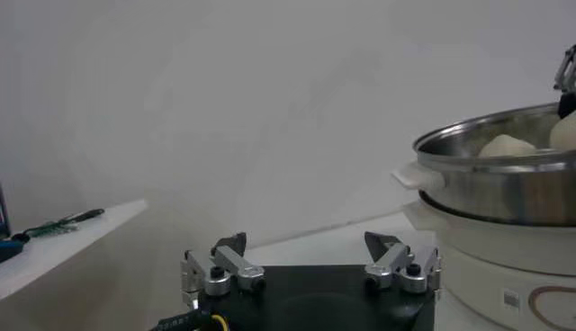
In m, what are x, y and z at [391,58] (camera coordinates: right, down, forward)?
(0.233, -0.254, 0.677)

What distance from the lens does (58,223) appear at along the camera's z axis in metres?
0.579

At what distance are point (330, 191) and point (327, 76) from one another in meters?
0.274

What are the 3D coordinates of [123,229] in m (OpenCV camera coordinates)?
(-0.436, 0.160, 0.767)

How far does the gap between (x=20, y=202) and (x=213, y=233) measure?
51.0cm

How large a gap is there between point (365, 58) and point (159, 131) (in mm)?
519

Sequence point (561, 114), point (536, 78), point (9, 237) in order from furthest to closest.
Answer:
point (536, 78) > point (9, 237) > point (561, 114)

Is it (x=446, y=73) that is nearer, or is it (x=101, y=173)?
(x=446, y=73)

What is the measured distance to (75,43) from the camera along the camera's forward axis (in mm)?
681

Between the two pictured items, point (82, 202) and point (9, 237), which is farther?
point (82, 202)

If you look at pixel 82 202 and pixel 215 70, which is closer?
pixel 215 70

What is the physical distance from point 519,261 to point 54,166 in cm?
94.8

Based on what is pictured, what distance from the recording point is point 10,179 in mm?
748

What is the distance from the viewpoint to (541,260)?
295 millimetres

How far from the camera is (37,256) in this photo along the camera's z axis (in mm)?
417

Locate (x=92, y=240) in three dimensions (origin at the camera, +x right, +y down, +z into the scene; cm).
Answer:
(-31.8, 11.5, 46.8)

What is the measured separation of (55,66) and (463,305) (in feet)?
3.112

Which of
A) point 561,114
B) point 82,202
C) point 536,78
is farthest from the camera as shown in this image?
point 82,202

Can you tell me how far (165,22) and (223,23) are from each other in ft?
0.441

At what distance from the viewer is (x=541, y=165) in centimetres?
26.7

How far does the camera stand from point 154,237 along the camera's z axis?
76.7 centimetres

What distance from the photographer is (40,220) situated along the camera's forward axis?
2.508 ft

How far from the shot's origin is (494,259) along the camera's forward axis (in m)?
0.331
